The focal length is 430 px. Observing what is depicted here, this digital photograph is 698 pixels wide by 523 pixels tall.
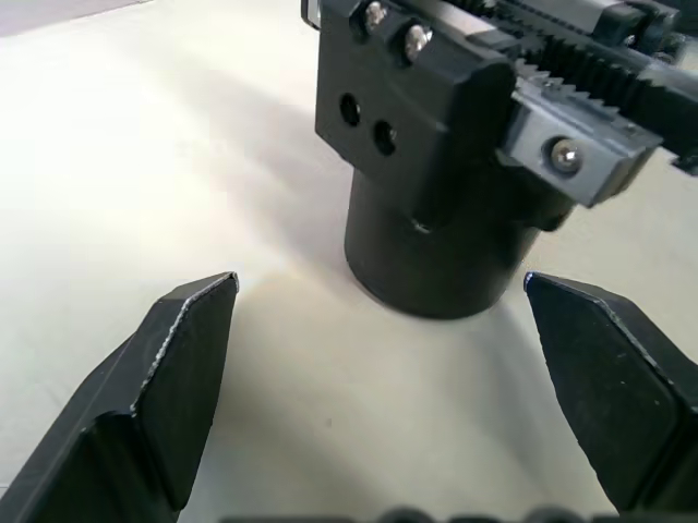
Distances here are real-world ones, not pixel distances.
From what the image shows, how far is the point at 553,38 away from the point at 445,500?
87 mm

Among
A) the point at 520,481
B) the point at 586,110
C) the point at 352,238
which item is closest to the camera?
the point at 586,110

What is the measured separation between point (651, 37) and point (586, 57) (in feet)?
0.053

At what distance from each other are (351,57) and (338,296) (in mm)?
60

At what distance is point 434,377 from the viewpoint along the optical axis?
3.92 inches

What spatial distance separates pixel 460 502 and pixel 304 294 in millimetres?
58

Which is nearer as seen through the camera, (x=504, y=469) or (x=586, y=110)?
(x=586, y=110)

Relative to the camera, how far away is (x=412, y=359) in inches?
4.03

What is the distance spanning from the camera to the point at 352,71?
7.0 cm

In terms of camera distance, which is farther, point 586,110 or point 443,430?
point 443,430

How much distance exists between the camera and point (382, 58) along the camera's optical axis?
0.213ft

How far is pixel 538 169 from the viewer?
6.5cm

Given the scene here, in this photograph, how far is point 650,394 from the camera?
62 mm

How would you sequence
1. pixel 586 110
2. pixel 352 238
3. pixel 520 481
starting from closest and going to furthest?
pixel 586 110, pixel 520 481, pixel 352 238

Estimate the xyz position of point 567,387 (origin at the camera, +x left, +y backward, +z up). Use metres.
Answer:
(-0.041, -0.081, -0.024)

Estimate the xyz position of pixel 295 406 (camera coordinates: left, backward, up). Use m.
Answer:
(0.012, -0.092, -0.032)

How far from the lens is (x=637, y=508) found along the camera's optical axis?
6.4 cm

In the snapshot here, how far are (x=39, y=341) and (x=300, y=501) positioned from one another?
6.9cm

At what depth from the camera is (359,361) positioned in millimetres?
101

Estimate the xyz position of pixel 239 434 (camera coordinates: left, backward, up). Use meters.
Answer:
(0.022, -0.086, -0.035)

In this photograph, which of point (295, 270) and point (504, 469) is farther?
point (295, 270)

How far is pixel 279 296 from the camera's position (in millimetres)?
109

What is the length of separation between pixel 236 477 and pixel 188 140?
0.114m
